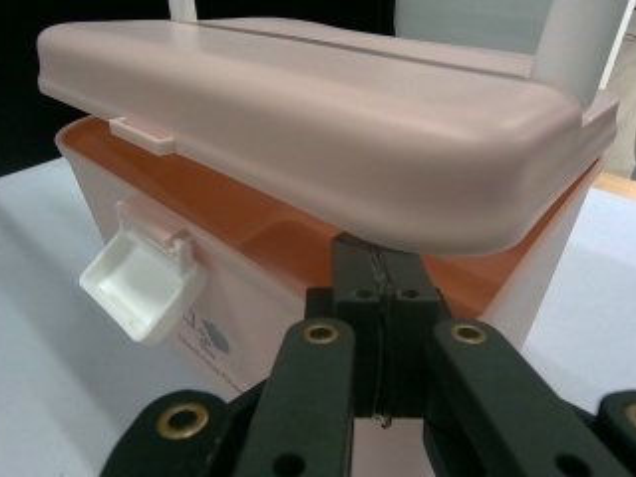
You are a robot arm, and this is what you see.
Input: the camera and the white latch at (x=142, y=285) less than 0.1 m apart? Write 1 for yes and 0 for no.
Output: 0
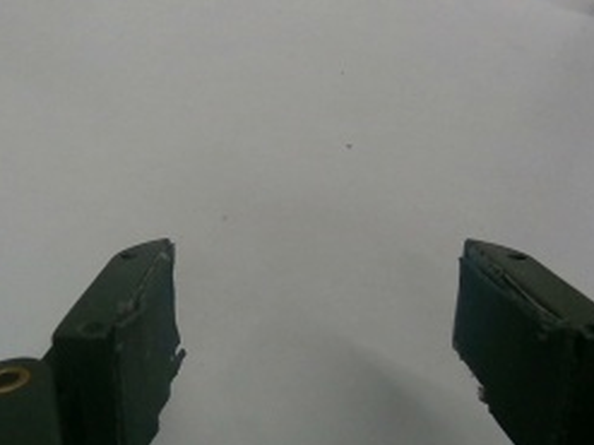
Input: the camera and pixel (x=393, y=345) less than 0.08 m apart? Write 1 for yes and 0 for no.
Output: 0
